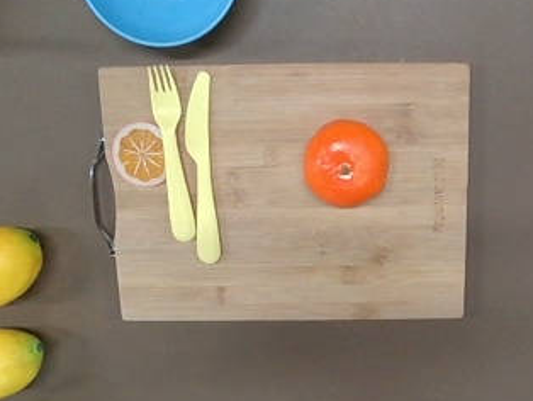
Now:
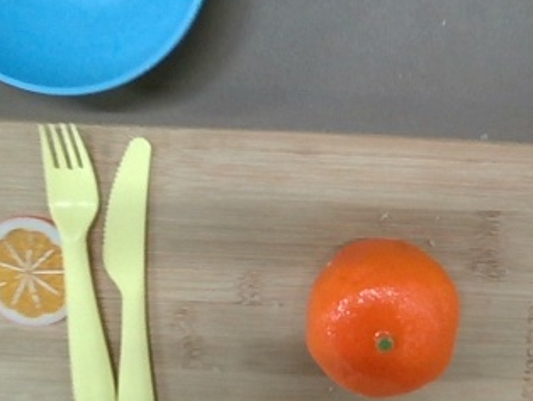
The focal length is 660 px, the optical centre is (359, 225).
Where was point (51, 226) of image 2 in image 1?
[155, 126]
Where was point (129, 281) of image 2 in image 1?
[201, 156]
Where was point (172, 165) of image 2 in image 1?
[222, 87]
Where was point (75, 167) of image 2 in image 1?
[167, 90]
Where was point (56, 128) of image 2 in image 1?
[157, 68]
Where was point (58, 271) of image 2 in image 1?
[160, 152]
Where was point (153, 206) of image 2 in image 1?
[212, 111]
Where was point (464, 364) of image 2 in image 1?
[398, 196]
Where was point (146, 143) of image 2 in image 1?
[207, 74]
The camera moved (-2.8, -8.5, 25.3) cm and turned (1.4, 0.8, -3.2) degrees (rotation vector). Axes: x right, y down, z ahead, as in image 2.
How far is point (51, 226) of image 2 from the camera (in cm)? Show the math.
Match in image 1: (155, 126)
Lens distortion: small
Without the rotation = (155, 126) rotated by (-1.4, -0.8, 3.2) degrees = (151, 131)
Disparity in x = 151 − 51 = 100 px
Pixels from centre = 151 − 359 = -208 px
Depth = (focal length × move right − pixels from centre × move ahead) / disparity = (660 × (-2.8) − (-208) × 25.3) / 100 = (-1848 − (-5262.4)) / 100 = 3414.4 / 100 = 34.1 cm
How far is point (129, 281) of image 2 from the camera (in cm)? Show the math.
Match in image 1: (201, 156)
Lens distortion: small
Without the rotation = (201, 156) rotated by (-1.4, -0.8, 3.2) degrees = (195, 163)
Disparity in y = 163 − 281 = -118 px
Pixels from centre = 163 − 225 = -62 px
Depth = (focal length × move down − pixels from centre × move ahead) / disparity = (660 × (-8.5) − (-62) × 25.3) / (-118) = (-5610 − (-1568.6)) / (-118) = -4041.4 / (-118) = 34.2 cm
